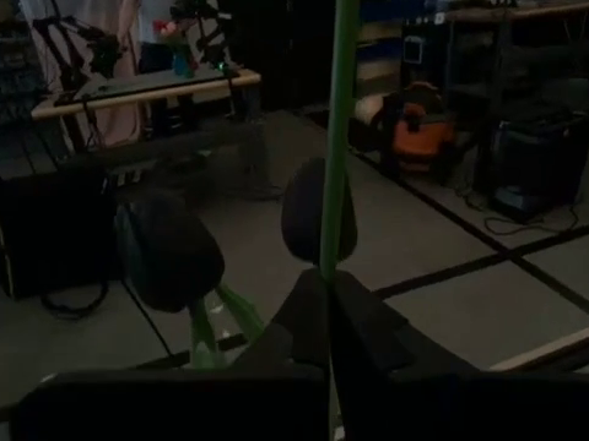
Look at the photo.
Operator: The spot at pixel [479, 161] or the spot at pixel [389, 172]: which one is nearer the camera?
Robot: the spot at pixel [479, 161]
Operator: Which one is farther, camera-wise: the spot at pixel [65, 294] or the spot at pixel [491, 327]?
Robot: the spot at pixel [65, 294]
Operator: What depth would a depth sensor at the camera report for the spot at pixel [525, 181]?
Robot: approximately 2.30 metres
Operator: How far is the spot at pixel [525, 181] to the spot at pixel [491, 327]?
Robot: approximately 1.08 metres
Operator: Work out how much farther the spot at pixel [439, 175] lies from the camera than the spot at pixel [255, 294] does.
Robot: approximately 0.94 metres
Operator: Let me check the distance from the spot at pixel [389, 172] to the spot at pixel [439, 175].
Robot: approximately 0.39 metres
